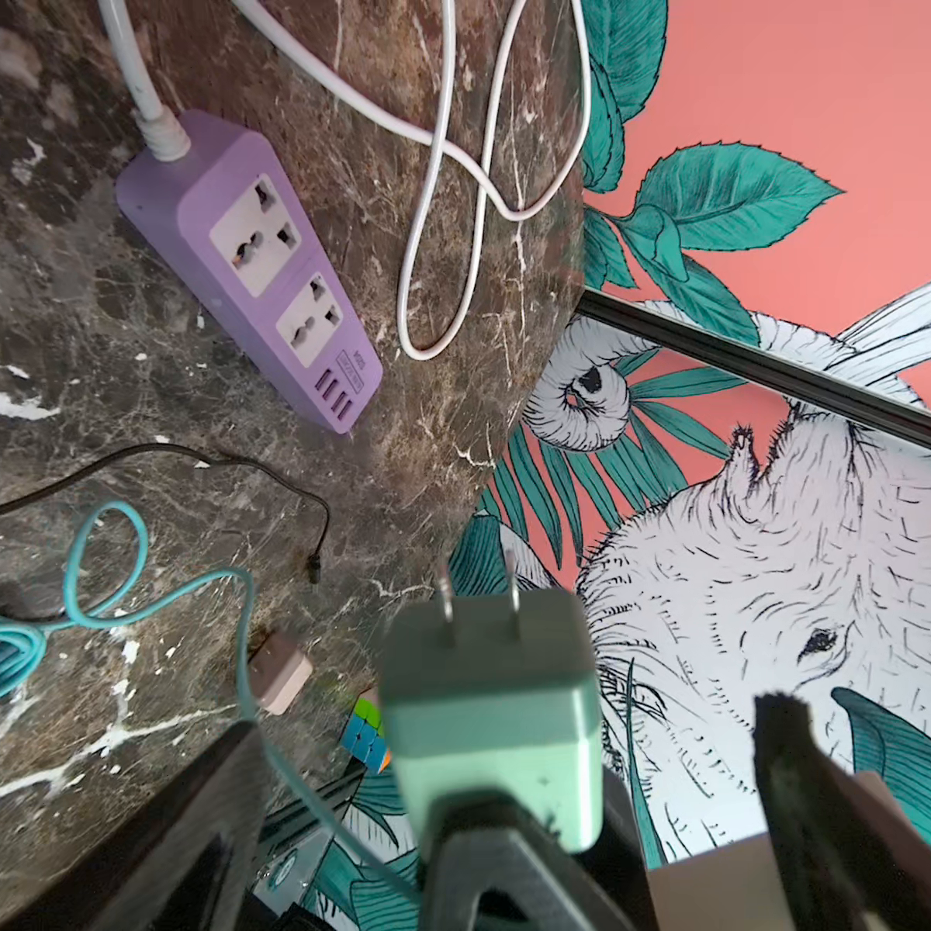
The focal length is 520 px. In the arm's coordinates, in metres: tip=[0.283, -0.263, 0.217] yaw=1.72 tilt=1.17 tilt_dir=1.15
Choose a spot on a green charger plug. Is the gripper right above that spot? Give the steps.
Green charger plug: pixel (486, 670)
Spot straight below the gripper: (508, 747)
Error right in the picture ≈ 0.008 m (as if seen from straight overhead; perspective puts the point's pixel left of the landing spot)
Error up in the picture ≈ 0.008 m
Picture right, in the arm's axes = (cos(yaw), sin(yaw)) = (cos(1.72), sin(1.72)) = (-0.149, 0.989)
Picture up, in the arm's axes = (-sin(yaw), cos(yaw)) = (-0.989, -0.149)
Move = error right * picture right + error up * picture up = 0.008 * (-0.149, 0.989) + 0.008 * (-0.989, -0.149) = (-0.009, 0.007) m
New position = tip + move = (0.283, -0.263) + (-0.009, 0.007) = (0.274, -0.256) m
Length of the move = sqrt((-0.009)^2 + 0.007^2) = 0.011 m
Lined up (within 0.02 m)? 0.011 < 0.02, so yes
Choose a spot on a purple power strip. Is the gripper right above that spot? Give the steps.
Purple power strip: pixel (187, 202)
Spot straight below the gripper: (508, 747)
Error right in the picture ≈ 0.090 m (as if seen from straight overhead; perspective puts the point's pixel left of the landing spot)
Error up in the picture ≈ 0.003 m
Picture right, in the arm's axes = (cos(yaw), sin(yaw)) = (cos(1.72), sin(1.72)) = (-0.149, 0.989)
Picture up, in the arm's axes = (-sin(yaw), cos(yaw)) = (-0.989, -0.149)
Move = error right * picture right + error up * picture up = 0.090 * (-0.149, 0.989) + 0.003 * (-0.989, -0.149) = (-0.016, 0.089) m
New position = tip + move = (0.283, -0.263) + (-0.016, 0.089) = (0.267, -0.174) m
Length of the move = sqrt((-0.016)^2 + 0.089^2) = 0.090 m
Lined up (within 0.02 m)? 0.090 >= 0.02, so no
